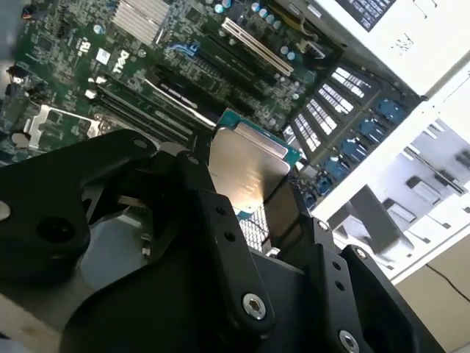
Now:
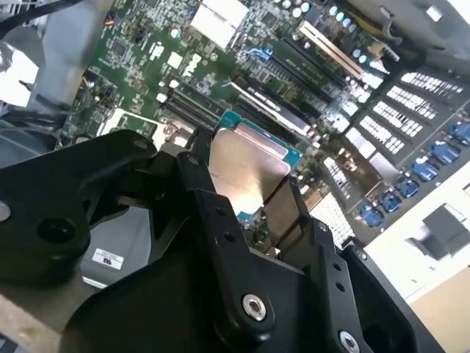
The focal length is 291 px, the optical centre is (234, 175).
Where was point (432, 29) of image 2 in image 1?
[328, 26]
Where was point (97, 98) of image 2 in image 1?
[26, 94]
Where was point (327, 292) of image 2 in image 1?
on the gripper
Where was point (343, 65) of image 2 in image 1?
[271, 62]
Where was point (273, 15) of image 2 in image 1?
[197, 11]
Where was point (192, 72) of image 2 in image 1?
[121, 68]
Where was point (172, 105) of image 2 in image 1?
[104, 102]
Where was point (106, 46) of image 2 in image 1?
[32, 41]
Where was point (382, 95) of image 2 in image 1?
[315, 93]
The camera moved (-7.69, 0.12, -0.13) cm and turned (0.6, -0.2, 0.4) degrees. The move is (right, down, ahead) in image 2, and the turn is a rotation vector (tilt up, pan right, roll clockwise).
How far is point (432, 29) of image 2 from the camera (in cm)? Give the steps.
Match in image 1: (328, 26)
Lens distortion: small
Without the rotation = (328, 26) rotated by (-0.6, 0.2, -0.4) degrees = (328, 29)
Parallax in x = 328 − 432 = -104 px
Pixels from centre = 328 − 234 = 94 px
Depth = (focal length × move right − pixels from centre × move ahead) ÷ parallax = (291 × (-7.69) − 94 × (-0.13)) ÷ (-104) = (-2237.79 − (-12.22)) ÷ (-104) = -2225.57 ÷ (-104) = 21.4 cm
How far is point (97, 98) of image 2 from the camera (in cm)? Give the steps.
Match in image 1: (26, 94)
Lens distortion: small
Without the rotation = (26, 94) rotated by (-0.6, 0.2, -0.4) degrees = (28, 99)
Parallax in x = 28 − 97 = -69 px
Pixels from centre = 28 − 234 = -206 px
Depth = (focal length × move right − pixels from centre × move ahead) ÷ parallax = (291 × (-7.69) − (-206) × (-0.13)) ÷ (-69) = (-2237.79 − 26.78) ÷ (-69) = -2264.57 ÷ (-69) = 32.8 cm
